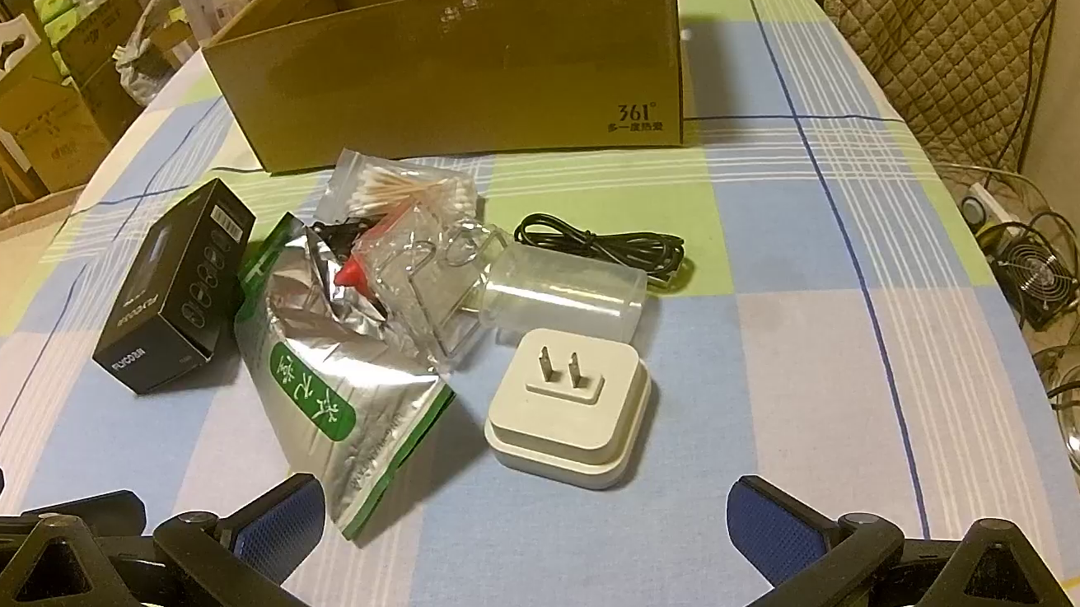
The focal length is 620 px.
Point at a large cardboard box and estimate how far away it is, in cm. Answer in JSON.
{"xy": [530, 25], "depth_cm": 34.1}
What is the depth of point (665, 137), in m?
0.397
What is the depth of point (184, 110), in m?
0.606
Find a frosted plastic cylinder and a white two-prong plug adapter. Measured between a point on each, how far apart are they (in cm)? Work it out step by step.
Frosted plastic cylinder: at (535, 286), depth ~ 30.2 cm
White two-prong plug adapter: at (571, 397), depth ~ 25.5 cm
Offset across the image ~ 5.2 cm
Depth offset = 30.2 - 25.5 = 4.7 cm
Total distance = sqrt(offset across the image**2 + depth offset**2) = sqrt(5.2**2 + 4.7**2) = 7.0 cm
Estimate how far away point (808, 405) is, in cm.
26.5
